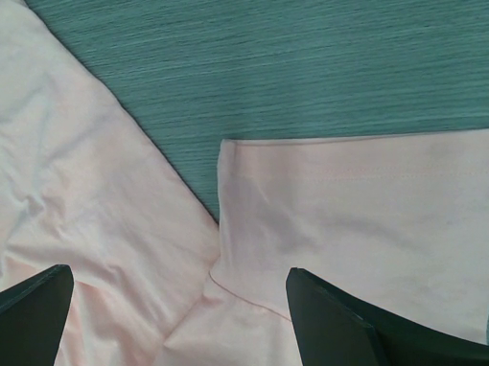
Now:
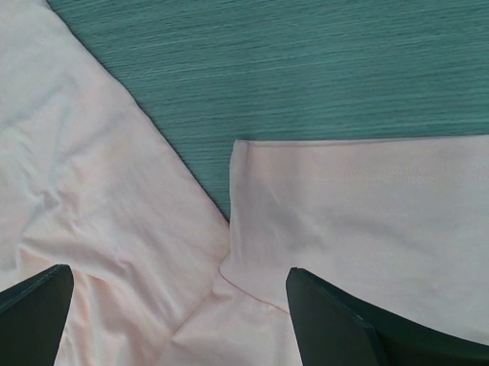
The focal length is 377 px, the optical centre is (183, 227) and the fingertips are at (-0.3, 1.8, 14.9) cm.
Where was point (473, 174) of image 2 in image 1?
[466, 170]
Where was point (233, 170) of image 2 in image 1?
[221, 170]
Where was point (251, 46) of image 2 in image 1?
[236, 41]
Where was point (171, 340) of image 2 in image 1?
[163, 345]
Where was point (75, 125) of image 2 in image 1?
[57, 127]
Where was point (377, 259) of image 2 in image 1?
[369, 258]
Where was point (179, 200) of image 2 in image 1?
[167, 203]
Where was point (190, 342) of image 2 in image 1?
[182, 347]
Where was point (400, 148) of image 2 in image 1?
[391, 145]
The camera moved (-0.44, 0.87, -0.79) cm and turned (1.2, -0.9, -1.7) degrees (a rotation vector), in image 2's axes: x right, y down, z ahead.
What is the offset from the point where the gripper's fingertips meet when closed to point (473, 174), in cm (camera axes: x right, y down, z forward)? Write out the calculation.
In image 1: (466, 170)
Lens distortion: small
Without the rotation = (466, 170) rotated by (-1.2, 0.9, 1.7) degrees = (476, 186)
Disparity in y = 186 - 174 = 12 px
Pixels from centre = 186 - 227 = -41 px
Depth = (focal length * move down - pixels from centre * move ahead) / disparity = (377 * 0.87 - (-41) * (-0.79)) / 12 = (327.99 - 32.39) / 12 = 295.6 / 12 = 24.6 cm
Right of the camera ~ 19.2 cm
Down from the camera ~ -3.5 cm
From the fingertips = (right, down, depth) - fingertips = (19.2, -3.5, 24.6) - (-0.3, 1.8, 14.9) = (19.5, -5.3, 9.7) cm
Between the fingers? no
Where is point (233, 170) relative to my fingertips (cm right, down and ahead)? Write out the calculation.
In image 1: (221, 170)
Lens distortion: small
Without the rotation = (221, 170) rotated by (-1.2, 0.9, 1.7) degrees = (228, 179)
Disparity in y = 179 - 170 = 9 px, too small to triangulate
Estimated depth ~ 29.1 cm
Right of the camera = (x - centre x) * depth / focal length = (233 - 183) * 29.1 / 377 = 3.9 cm
Down from the camera = (y - centre y) * depth / focal length = (170 - 227) * 29.1 / 377 = -4.4 cm
From the fingertips = (right, down, depth) - fingertips = (3.9, -4.4, 29.1) - (-0.3, 1.8, 14.9) = (4.2, -6.2, 14.2) cm
Between the fingers? no
